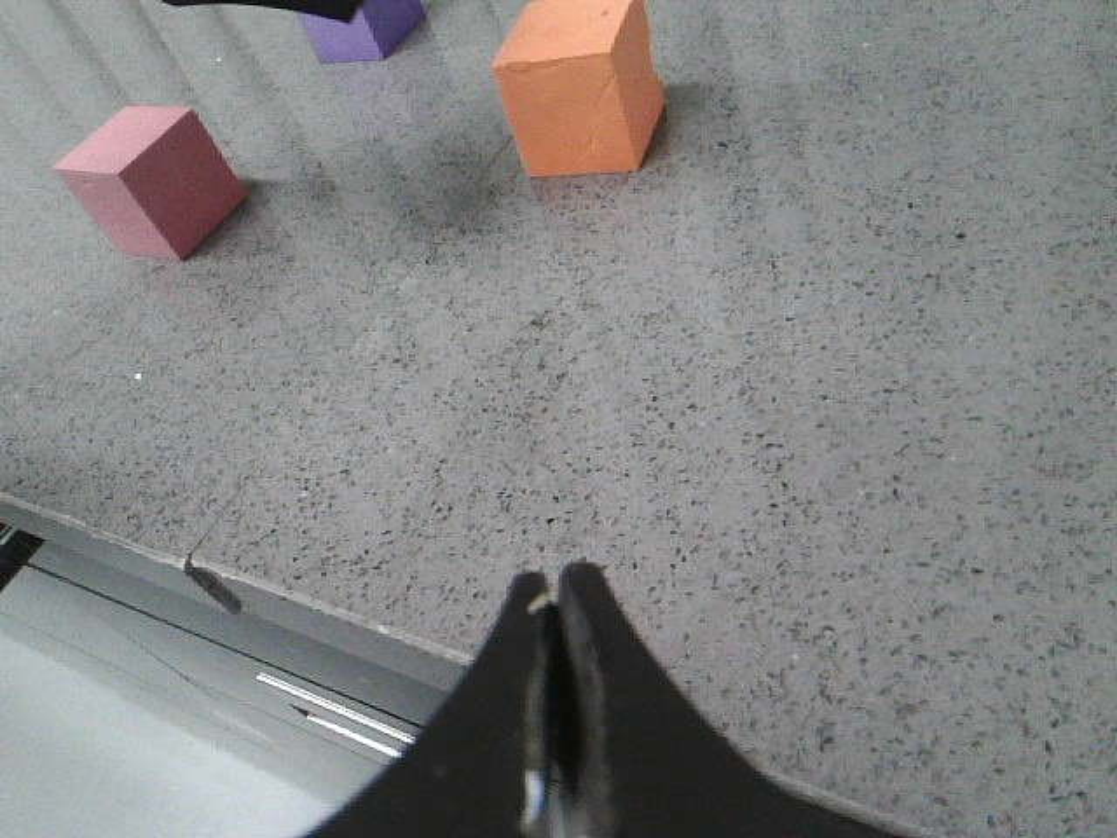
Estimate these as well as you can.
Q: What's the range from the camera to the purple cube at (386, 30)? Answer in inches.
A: 23.0 inches
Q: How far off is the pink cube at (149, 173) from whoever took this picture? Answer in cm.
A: 45.2 centimeters
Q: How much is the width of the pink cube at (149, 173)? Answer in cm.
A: 7.9 centimeters
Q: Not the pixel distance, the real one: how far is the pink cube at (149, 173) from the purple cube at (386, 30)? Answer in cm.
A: 21.0 centimeters
